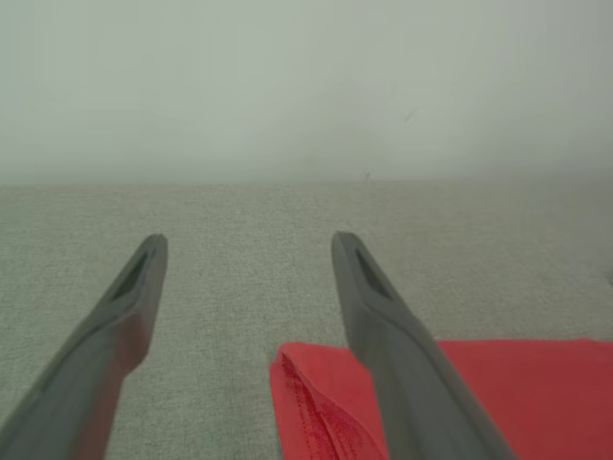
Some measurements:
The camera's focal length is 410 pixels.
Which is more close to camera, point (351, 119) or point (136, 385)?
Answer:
Point (136, 385)
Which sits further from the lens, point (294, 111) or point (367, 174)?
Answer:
Point (367, 174)
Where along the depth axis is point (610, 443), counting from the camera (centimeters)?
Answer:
Approx. 22.9 cm
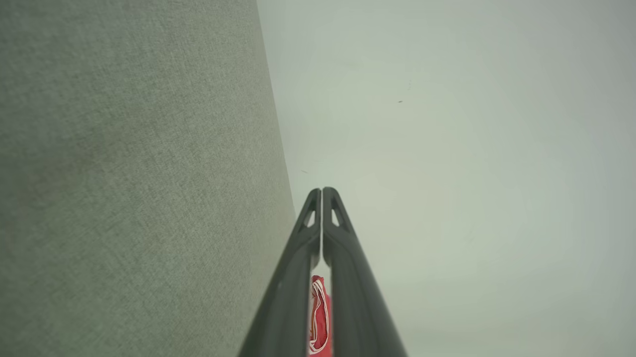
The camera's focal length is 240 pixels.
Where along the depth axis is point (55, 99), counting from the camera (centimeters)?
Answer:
Approx. 10.9 cm
